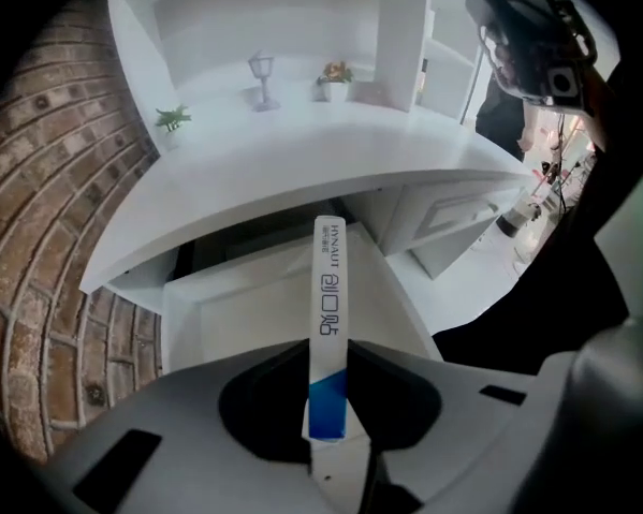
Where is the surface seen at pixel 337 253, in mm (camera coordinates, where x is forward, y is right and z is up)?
(107, 11, 2)

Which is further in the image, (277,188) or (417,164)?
(417,164)

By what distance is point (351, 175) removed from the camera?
0.421ft

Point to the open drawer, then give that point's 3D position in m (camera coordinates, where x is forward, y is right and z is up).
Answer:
(178,311), at (0.206, -0.232, -0.087)

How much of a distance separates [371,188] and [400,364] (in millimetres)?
133

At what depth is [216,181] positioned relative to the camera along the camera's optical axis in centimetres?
13.7

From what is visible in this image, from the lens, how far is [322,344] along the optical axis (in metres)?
0.089

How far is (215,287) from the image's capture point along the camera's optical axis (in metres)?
0.243

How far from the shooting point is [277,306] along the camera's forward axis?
0.262m

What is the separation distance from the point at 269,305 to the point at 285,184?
0.207 m

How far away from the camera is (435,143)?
0.690 ft

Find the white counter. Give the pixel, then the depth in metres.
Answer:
(333,150), 0.165 metres

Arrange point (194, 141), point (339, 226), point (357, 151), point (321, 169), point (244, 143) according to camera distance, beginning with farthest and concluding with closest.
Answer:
point (194, 141) > point (244, 143) > point (357, 151) > point (321, 169) > point (339, 226)

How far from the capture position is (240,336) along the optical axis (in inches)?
9.22

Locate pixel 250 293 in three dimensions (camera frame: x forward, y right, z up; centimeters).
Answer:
(27.5, -12.8, -6.5)

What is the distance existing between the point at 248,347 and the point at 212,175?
0.245m

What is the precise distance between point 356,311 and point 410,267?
77.3cm

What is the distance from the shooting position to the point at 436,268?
74.8cm

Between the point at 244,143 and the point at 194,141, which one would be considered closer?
the point at 244,143
